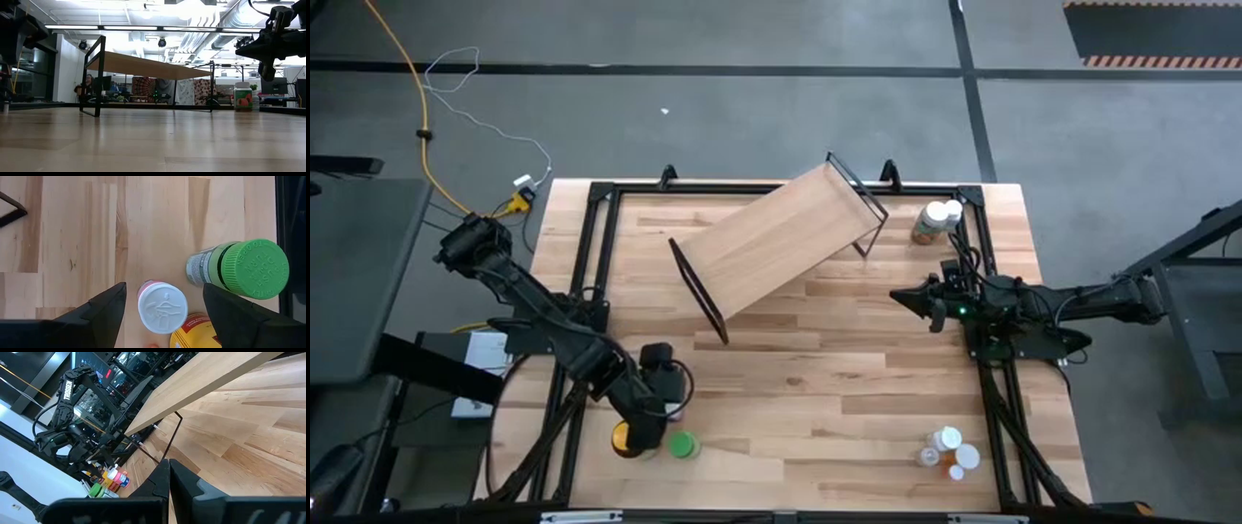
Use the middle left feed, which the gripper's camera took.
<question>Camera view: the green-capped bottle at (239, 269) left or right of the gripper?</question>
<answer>right</answer>
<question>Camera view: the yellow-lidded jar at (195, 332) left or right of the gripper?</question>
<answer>right</answer>
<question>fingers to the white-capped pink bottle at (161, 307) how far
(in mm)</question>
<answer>around 20 millimetres</answer>
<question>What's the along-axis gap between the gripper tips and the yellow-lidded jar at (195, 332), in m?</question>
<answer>around 0.031 metres</answer>
